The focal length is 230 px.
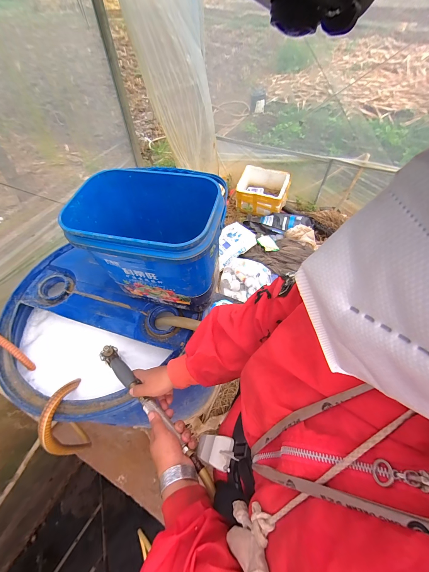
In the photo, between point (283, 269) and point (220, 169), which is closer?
point (283, 269)

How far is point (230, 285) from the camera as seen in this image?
66.67 inches

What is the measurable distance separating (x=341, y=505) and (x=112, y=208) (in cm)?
62.0

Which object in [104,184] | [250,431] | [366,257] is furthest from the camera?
[104,184]

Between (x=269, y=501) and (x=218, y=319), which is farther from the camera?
(x=218, y=319)

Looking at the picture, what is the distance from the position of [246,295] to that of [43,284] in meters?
1.190

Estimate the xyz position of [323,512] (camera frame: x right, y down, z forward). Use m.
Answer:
(0.076, 0.158, 0.164)

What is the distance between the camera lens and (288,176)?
240.9 centimetres

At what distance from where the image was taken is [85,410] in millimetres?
525

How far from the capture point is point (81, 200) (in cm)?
48.9

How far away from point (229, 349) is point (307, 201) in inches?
104.79

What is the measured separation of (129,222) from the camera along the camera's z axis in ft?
1.994

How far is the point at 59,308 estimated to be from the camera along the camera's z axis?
0.682 m

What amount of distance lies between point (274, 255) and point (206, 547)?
6.048 ft

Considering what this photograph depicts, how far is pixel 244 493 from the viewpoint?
0.290 metres

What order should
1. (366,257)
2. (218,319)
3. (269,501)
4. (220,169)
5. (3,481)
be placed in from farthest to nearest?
(220,169)
(3,481)
(218,319)
(269,501)
(366,257)

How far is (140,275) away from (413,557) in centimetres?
48.1

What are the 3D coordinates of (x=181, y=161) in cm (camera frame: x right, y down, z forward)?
(-29.8, -111.2, 209.5)

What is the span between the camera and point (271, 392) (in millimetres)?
251

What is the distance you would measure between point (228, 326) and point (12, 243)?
156.6 cm

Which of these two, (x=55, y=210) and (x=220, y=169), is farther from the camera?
(x=220, y=169)

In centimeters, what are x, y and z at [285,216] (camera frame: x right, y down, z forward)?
(71.8, -70.2, 236.4)

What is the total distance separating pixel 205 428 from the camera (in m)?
1.216
